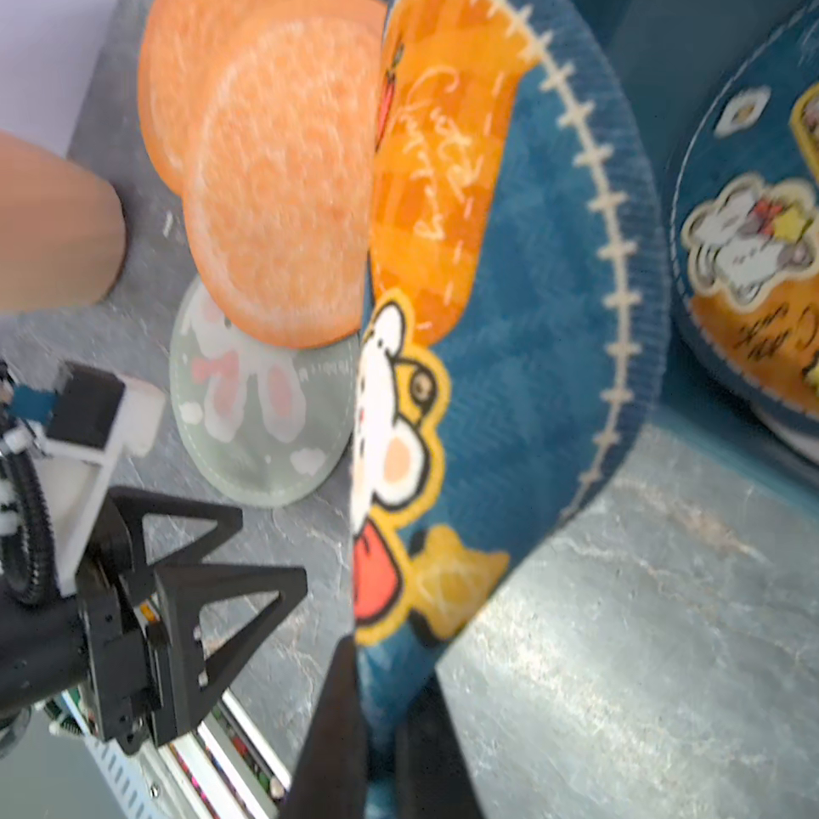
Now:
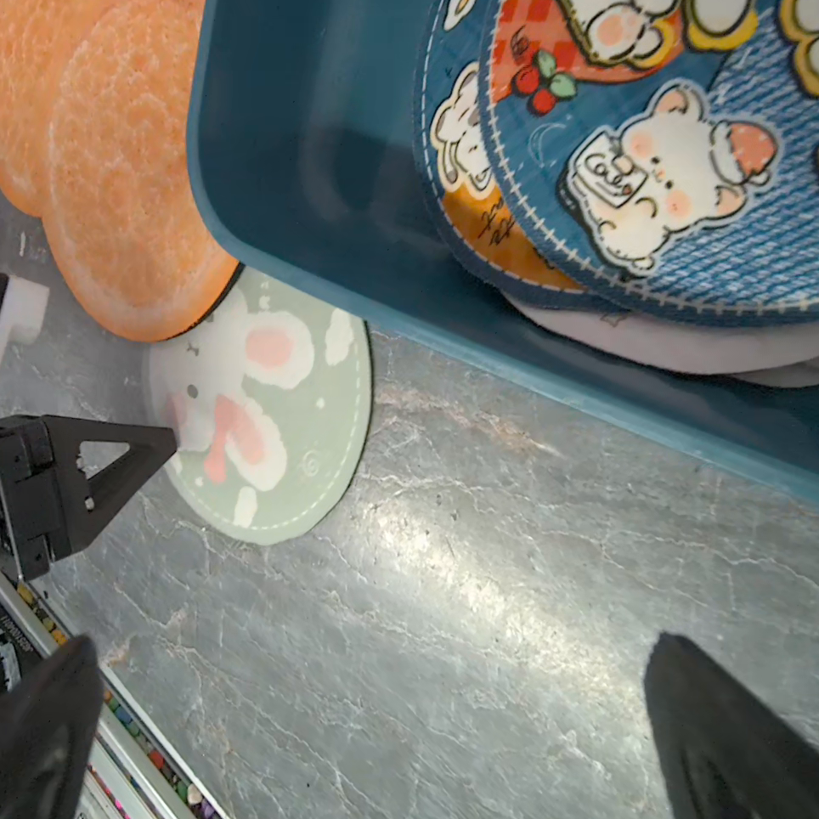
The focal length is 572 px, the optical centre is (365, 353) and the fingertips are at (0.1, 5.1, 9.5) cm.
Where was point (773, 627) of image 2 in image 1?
out of view
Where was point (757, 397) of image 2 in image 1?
out of view
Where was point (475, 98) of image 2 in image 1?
[748, 210]
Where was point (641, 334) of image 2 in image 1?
out of view
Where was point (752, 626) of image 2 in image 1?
out of view
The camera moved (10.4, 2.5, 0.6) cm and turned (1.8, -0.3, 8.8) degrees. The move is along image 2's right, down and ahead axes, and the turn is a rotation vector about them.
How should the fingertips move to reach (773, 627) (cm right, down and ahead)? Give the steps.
Match in image 1: out of view, so can't triangulate
Estimated depth ≈ 20.1 cm
Right of the camera ≈ 14.3 cm
Down from the camera ≈ 9.0 cm
Offset = (right, down, depth) - fingertips = (14.3, 9.0, 20.1) - (0.1, 5.1, 9.5) = (14.2, 3.9, 10.6) cm
Between the fingers? no
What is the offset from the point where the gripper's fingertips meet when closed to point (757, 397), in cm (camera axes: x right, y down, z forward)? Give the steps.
Match in image 1: out of view, so can't triangulate
Estimated depth ≈ 18.7 cm
Right of the camera = (x - centre x) × depth / focal length = (757 - 365) × 18.7 / 572 = 12.8 cm
Down from the camera = (y - centre y) × depth / focal length = (397 - 353) × 18.7 / 572 = 1.4 cm
Offset = (right, down, depth) - fingertips = (12.8, 1.4, 18.7) - (0.1, 5.1, 9.5) = (12.7, -3.7, 9.2) cm
Between the fingers? no
